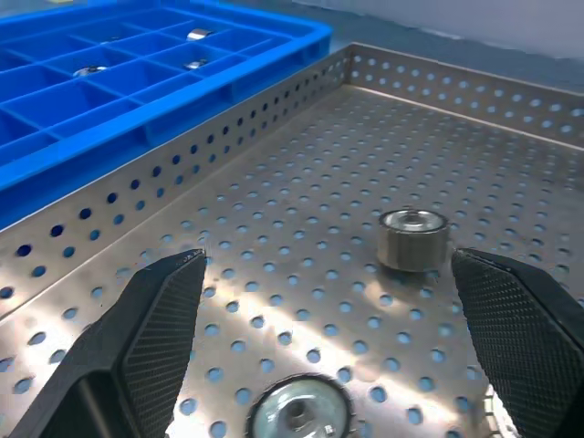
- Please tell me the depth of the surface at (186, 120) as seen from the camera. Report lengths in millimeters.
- roughly 250 mm
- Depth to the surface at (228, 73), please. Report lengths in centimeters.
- roughly 27.3 cm
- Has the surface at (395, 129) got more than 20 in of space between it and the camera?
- no
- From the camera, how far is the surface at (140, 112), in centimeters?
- roughly 22.0 cm
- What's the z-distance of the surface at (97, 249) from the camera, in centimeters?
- roughly 21.1 cm
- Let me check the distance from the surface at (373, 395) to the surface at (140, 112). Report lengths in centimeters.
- roughly 20.3 cm
